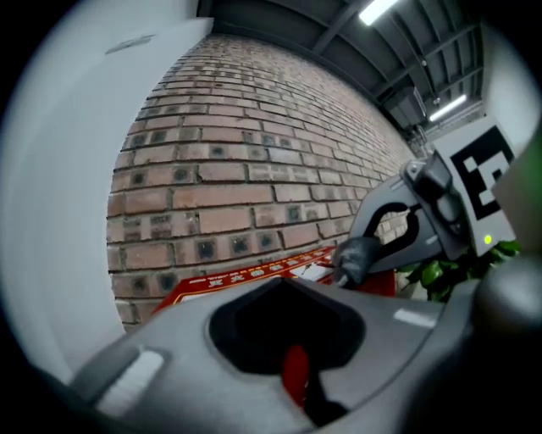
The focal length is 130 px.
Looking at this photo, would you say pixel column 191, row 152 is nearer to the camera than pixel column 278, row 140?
Yes.
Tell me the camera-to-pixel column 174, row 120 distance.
The camera is 25.5 cm from pixel column 174, row 120.
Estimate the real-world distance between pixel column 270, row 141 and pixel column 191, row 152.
It comes to 22.6 cm.
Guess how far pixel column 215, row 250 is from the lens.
I'd say 24.8 cm.
